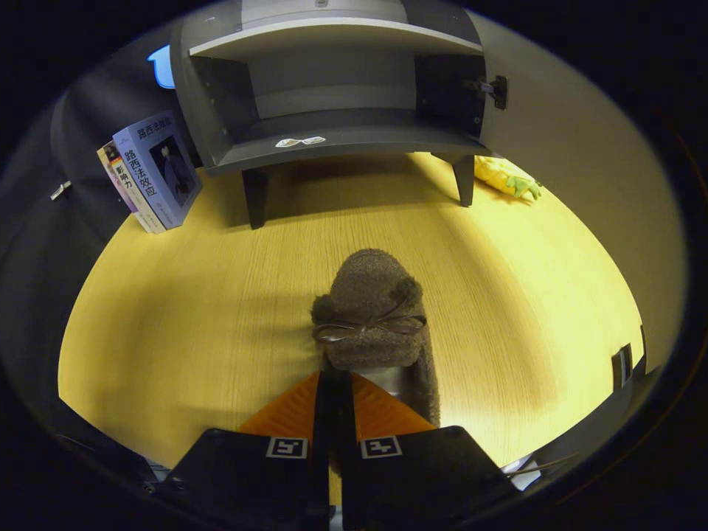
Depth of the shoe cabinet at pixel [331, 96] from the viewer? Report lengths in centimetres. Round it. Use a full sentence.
From the viewpoint of this photo, the shoe cabinet at pixel [331, 96] is 41 cm away.

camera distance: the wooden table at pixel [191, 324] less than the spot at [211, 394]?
No

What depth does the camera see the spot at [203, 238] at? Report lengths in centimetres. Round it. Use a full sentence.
The spot at [203, 238] is at a depth of 32 cm.

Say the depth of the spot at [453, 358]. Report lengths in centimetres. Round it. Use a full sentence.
From the lens, the spot at [453, 358] is about 20 cm away.

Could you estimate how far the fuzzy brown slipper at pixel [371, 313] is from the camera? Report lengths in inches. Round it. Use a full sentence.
From the viewpoint of this photo, the fuzzy brown slipper at pixel [371, 313] is 6 in away.

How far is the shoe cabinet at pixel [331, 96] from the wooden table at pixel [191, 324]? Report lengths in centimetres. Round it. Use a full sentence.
A straight line from the shoe cabinet at pixel [331, 96] to the wooden table at pixel [191, 324] would be 56 cm long.

